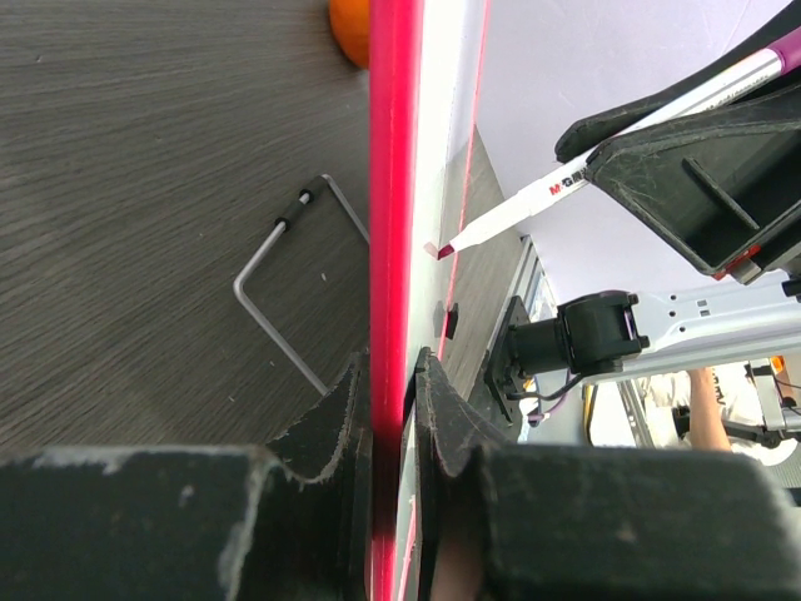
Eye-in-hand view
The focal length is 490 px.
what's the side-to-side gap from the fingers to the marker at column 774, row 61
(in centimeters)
right 12.9

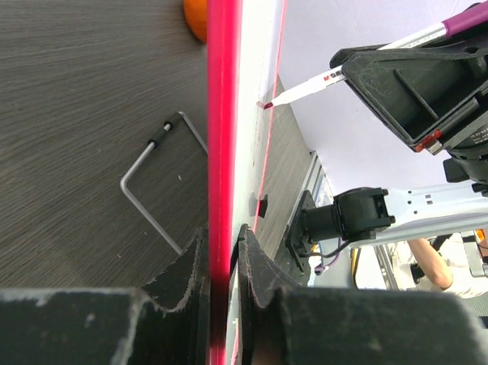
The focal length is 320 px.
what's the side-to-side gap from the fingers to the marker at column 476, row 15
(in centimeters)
right 17.1

